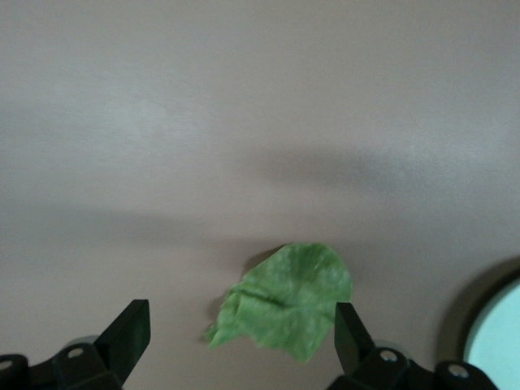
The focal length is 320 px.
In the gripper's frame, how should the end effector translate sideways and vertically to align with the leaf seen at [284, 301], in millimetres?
Shift 31 mm right and 47 mm down.

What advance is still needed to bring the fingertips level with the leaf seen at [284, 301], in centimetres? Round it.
13 cm.

